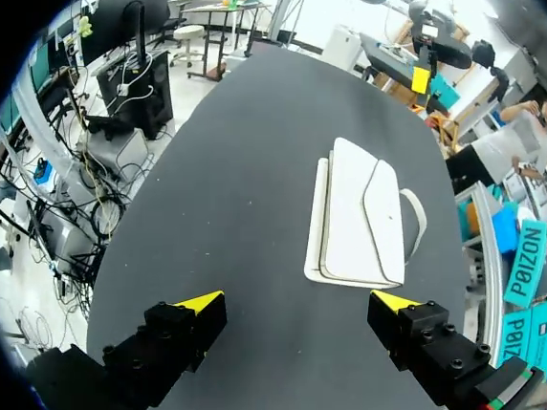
Q: Pixel (355, 238) and pixel (224, 101): distance? (Unit: inches)
A: 13.3 in
Q: So how much further back is pixel (224, 101) than pixel (177, 137), then? (Unit: inches)
A: 2.4 in
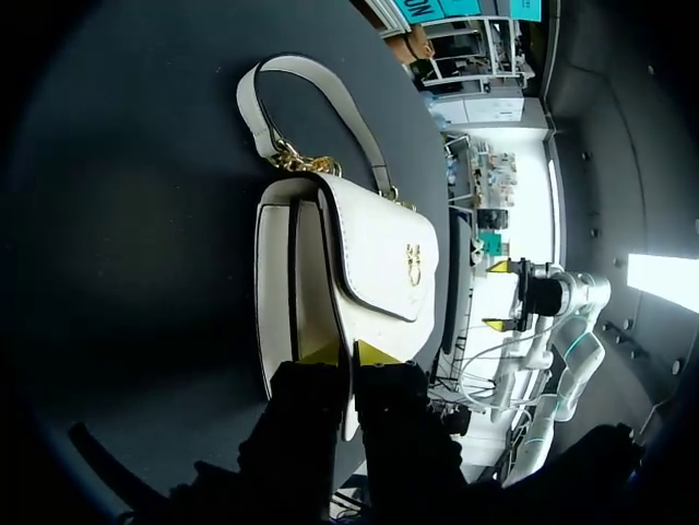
Q: Pixel (543, 199) and pixel (230, 255): distance? (Unit: inches)
A: 225.6 in
Q: So how much further back is pixel (230, 255) than pixel (381, 380), then? (Unit: inches)
A: 1.2 in
